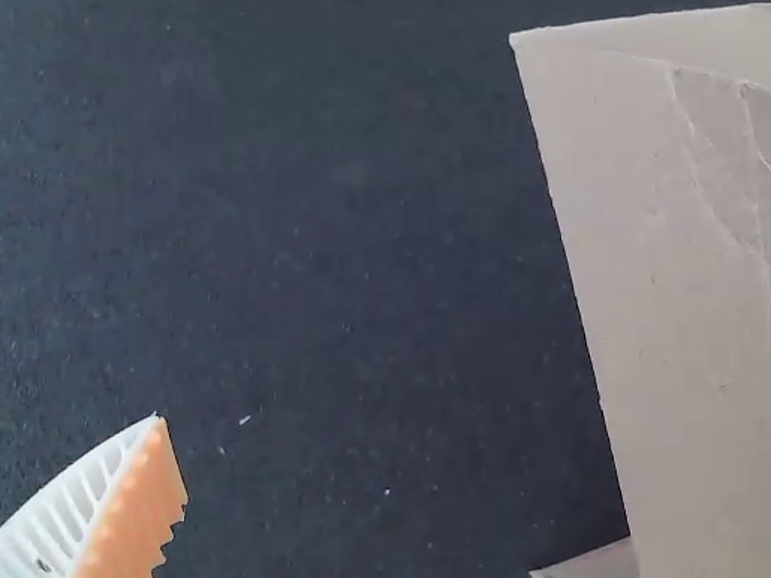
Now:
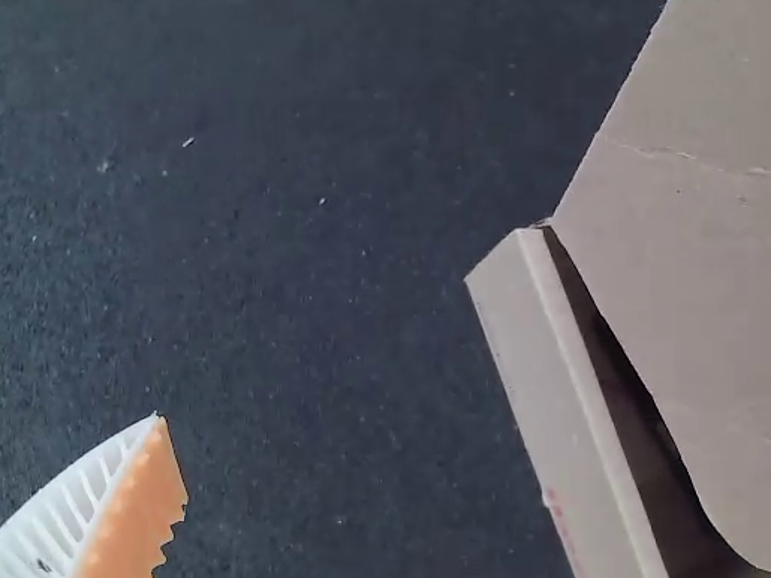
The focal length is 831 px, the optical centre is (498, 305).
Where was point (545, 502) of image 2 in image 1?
out of view
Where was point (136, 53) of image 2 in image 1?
[183, 313]
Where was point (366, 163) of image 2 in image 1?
[430, 455]
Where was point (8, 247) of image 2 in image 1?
hidden
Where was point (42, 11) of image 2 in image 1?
[75, 245]
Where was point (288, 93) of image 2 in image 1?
[348, 376]
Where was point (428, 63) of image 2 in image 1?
[492, 346]
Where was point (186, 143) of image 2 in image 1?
[242, 422]
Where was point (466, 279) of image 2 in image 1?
[531, 572]
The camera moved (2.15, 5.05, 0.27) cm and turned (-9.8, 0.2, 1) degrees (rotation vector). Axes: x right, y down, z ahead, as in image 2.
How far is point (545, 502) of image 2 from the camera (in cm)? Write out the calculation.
In image 1: out of view, so can't triangulate
Depth by eye ≈ 26.6 cm
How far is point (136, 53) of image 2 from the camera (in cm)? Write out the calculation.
In image 1: (183, 313)
Lens distortion: too large to triangulate
Depth by eye ≈ 25.9 cm
